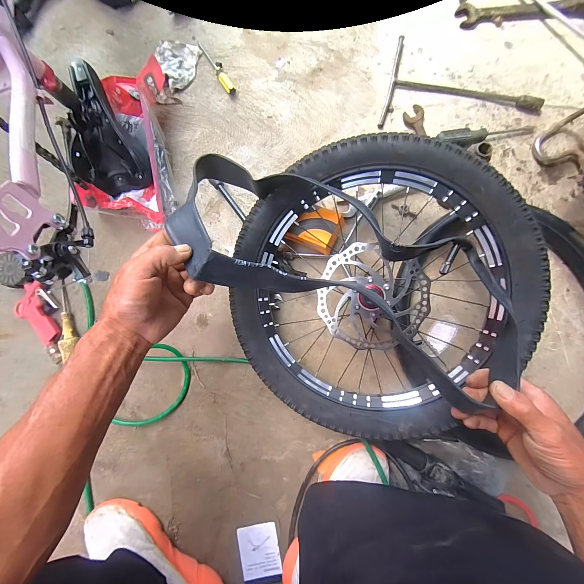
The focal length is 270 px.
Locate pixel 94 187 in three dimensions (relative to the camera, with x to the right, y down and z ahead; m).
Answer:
(-0.378, -0.199, 0.521)

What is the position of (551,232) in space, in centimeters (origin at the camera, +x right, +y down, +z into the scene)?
(48.1, -11.0, 50.4)

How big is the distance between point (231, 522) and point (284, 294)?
0.43 m

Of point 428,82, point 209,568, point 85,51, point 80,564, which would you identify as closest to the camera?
point 80,564

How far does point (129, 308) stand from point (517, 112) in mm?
751

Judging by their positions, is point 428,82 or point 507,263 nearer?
point 507,263

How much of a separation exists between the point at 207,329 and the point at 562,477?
0.50 meters

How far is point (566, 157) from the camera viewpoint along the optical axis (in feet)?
1.71

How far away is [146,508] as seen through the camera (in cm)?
49.2

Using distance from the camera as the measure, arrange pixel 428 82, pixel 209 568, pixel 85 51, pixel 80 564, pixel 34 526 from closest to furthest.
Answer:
1. pixel 34 526
2. pixel 80 564
3. pixel 209 568
4. pixel 428 82
5. pixel 85 51

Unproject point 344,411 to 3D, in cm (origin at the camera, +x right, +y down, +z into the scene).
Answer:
(8.3, 18.9, 42.9)

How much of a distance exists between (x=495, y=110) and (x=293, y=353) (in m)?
0.61

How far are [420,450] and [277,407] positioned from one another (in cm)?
26.4

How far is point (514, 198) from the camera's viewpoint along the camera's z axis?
35.0cm

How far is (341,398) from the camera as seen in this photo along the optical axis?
1.431 feet

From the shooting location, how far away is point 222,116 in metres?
0.57

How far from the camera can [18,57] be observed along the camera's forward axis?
0.35 meters

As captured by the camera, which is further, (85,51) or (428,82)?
(85,51)

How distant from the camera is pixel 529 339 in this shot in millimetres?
357

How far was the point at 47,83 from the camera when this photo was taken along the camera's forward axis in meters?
0.42

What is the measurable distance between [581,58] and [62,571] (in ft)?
3.92

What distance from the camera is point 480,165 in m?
0.35

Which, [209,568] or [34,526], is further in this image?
[209,568]
